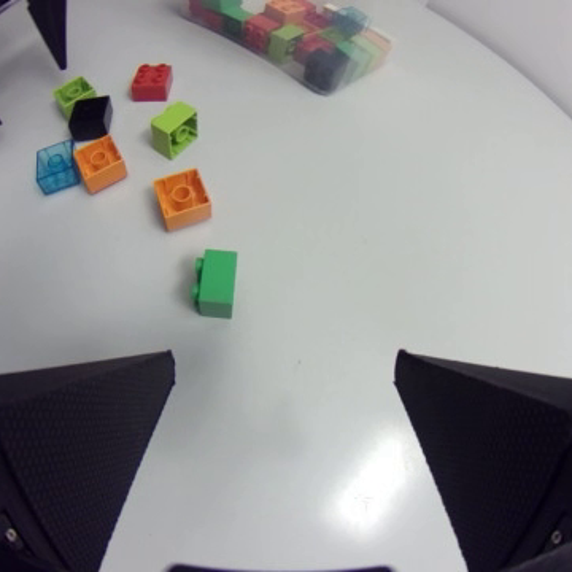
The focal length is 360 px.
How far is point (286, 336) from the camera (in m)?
0.224
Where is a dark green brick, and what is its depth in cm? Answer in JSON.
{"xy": [216, 282], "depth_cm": 19.7}
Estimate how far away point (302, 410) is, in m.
0.207
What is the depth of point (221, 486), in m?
0.181
